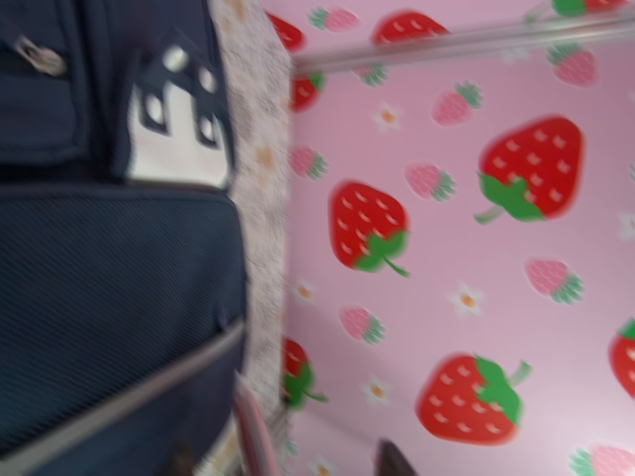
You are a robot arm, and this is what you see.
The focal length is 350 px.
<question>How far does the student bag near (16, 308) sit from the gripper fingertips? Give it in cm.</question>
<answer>12.6 centimetres, roughly.</answer>
